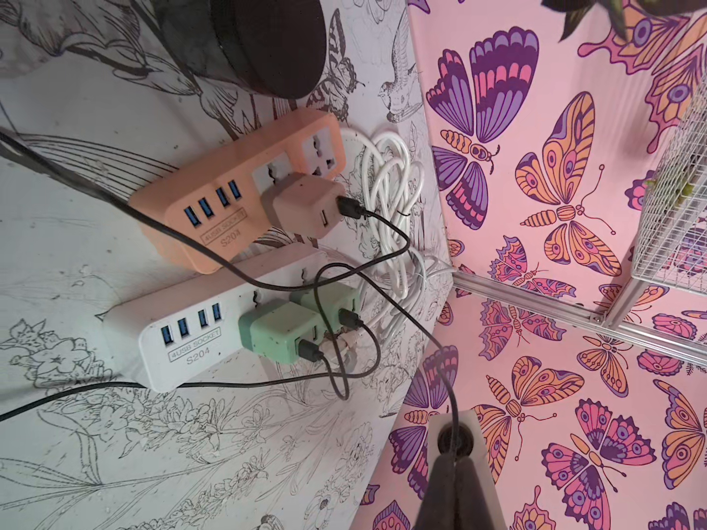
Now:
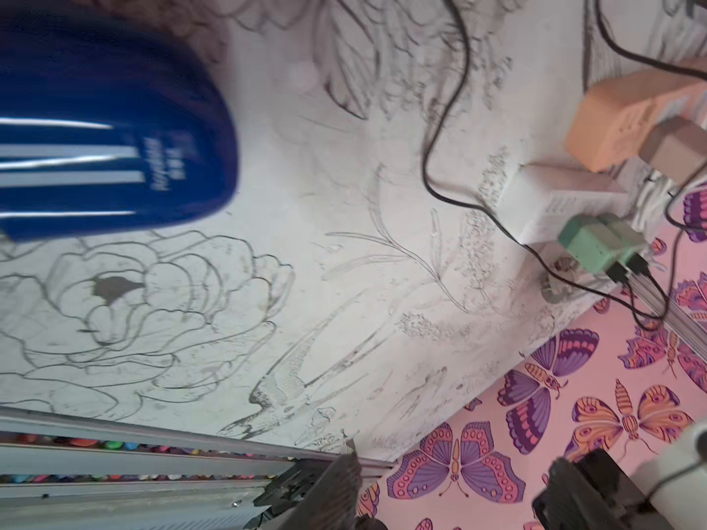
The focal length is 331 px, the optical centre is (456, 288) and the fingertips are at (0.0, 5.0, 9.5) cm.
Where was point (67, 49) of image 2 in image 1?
out of view
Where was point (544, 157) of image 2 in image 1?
[140, 287]
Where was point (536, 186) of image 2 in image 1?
[124, 331]
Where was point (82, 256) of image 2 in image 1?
out of view
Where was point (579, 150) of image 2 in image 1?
[175, 261]
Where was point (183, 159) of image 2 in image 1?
out of view
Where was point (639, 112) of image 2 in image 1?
[209, 198]
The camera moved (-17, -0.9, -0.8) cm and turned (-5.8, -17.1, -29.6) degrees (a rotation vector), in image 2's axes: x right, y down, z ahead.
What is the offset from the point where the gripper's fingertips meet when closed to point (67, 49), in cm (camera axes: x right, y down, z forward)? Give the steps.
In image 1: out of view, so can't triangulate
Depth by eye ≈ 7.4 cm
Right of the camera ≈ -8.7 cm
Down from the camera ≈ -5.0 cm
From the fingertips = (right, down, depth) − fingertips = (-8.7, -5.0, 7.4) − (0.0, 5.0, 9.5) = (-8.7, -10.0, -2.1) cm
Between the fingers? no
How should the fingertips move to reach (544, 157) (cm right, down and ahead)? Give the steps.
In image 1: (140, 287)
Lens distortion: small
Corrected for the turn = (140, 287) rotated by (5.8, 17.1, 29.6) degrees = (322, 149)
Disparity in x = 322 − 544 = -222 px
Pixels from centre = 322 − 456 = -134 px
Depth = (focal length × move right − pixels from centre × move ahead) ÷ disparity = (331 × (-17) − (-134) × (-0.8)) ÷ (-222) = (-5627 − 107.2) ÷ (-222) = -5734.2 ÷ (-222) = 25.8 cm
Right of the camera ≈ 7.0 cm
Down from the camera ≈ -9.6 cm
From the fingertips = (right, down, depth) − fingertips = (7.0, -9.6, 25.8) − (0.0, 5.0, 9.5) = (7.0, -14.6, 16.3) cm
Between the fingers? no
